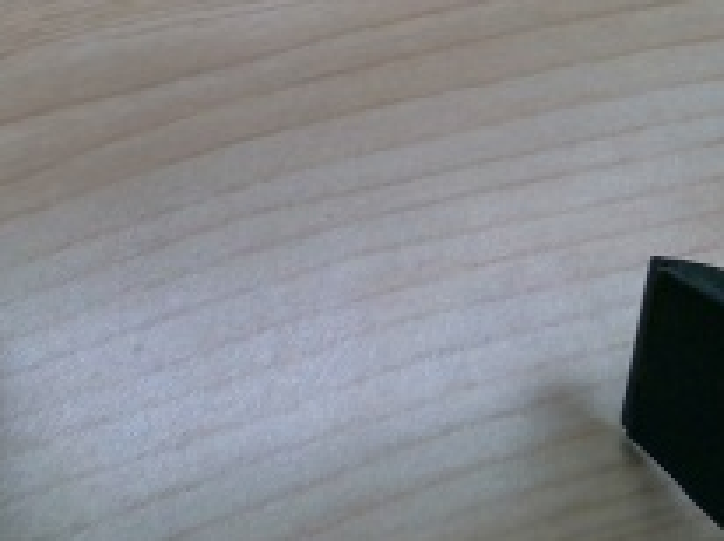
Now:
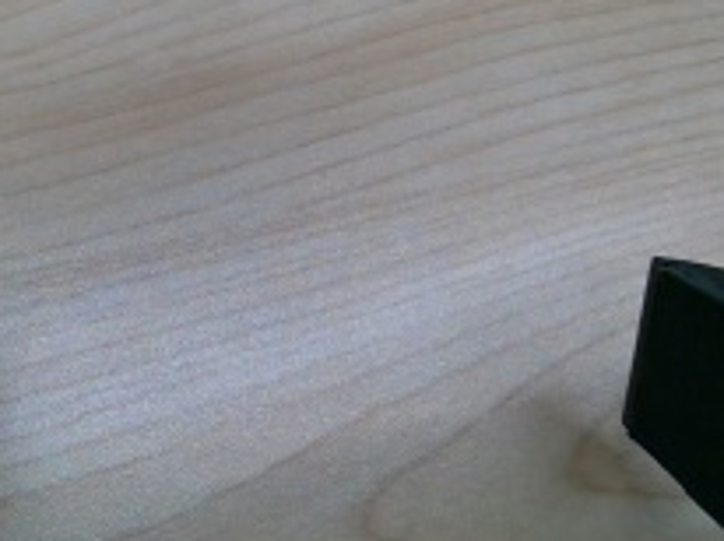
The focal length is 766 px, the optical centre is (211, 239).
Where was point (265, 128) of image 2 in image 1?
[82, 479]
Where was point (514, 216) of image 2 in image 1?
out of view
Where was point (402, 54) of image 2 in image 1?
[272, 359]
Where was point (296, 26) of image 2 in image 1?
[142, 316]
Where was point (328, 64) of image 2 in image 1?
[176, 377]
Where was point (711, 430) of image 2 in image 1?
on the gripper
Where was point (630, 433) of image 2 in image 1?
on the gripper
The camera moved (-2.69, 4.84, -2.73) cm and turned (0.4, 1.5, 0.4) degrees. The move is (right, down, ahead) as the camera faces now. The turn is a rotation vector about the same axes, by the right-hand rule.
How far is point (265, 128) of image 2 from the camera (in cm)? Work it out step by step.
In image 1: (82, 479)
Lens distortion: small
Corrected for the turn = (82, 479) rotated by (-0.4, -1.5, -0.4) degrees = (63, 487)
Shift in y = 487 - 128 = 359 px
Pixels from centre = 487 - 239 = 248 px
Depth = (focal length * move down - pixels from centre * move ahead) / shift = (766 * 4.84 - 248 * (-2.73)) / 359 = (3707.44 - (-677.04)) / 359 = 4384.48 / 359 = 12.2 cm
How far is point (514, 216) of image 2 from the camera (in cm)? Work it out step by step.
In image 1: out of view, so can't triangulate
Estimated depth ≈ 11.6 cm
